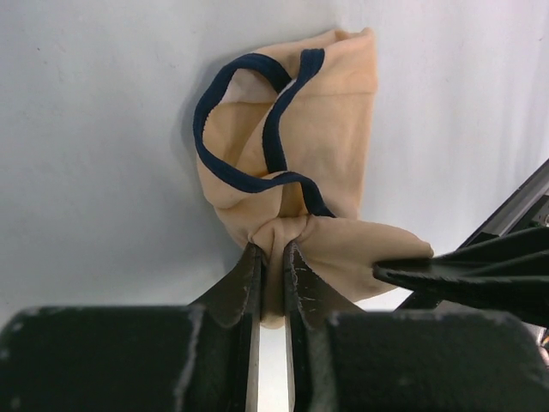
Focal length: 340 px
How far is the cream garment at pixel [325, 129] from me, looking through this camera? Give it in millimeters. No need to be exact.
Roughly 154 mm
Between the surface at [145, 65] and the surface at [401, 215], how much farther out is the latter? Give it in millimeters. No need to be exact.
Roughly 129 mm
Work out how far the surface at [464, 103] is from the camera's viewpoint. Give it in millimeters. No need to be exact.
Roughly 262 mm
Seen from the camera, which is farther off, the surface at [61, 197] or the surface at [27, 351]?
The surface at [61, 197]
